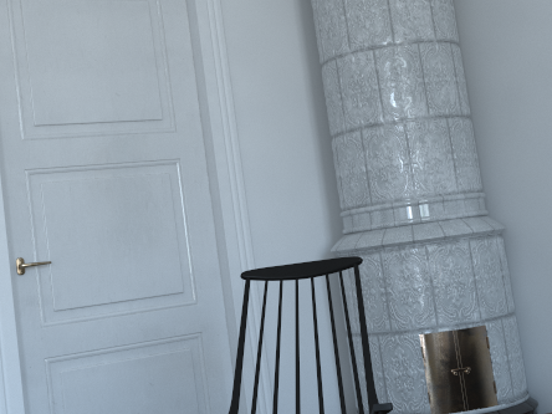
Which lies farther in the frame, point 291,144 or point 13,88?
point 291,144

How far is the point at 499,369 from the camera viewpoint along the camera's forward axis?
14.3ft

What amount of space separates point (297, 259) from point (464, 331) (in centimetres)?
81

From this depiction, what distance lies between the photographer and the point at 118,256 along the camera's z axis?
14.3 feet

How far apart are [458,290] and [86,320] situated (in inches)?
57.1

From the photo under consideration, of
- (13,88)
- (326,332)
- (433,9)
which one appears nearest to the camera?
(13,88)

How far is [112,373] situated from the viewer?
4.30 m

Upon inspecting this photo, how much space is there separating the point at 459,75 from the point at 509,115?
0.90 feet

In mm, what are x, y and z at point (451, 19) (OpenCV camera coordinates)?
(742, -791, 4580)

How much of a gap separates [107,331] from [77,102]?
91 centimetres

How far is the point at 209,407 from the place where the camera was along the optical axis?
4.51 meters

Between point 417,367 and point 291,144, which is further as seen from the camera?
point 291,144

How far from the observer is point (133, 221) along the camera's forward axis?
4416 mm

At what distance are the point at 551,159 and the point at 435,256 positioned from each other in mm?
631

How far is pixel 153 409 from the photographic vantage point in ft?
14.4

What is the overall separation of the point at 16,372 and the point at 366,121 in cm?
167

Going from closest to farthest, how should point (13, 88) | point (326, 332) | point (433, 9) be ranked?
1. point (13, 88)
2. point (433, 9)
3. point (326, 332)

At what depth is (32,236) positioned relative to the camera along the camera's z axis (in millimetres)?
4186

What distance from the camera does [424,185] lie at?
4385mm

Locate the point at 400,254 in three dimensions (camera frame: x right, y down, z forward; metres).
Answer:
(0.49, 0.18, 4.34)

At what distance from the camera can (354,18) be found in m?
4.46

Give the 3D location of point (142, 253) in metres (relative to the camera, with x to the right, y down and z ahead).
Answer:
(-0.54, 0.18, 4.42)

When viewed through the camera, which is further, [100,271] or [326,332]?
[326,332]
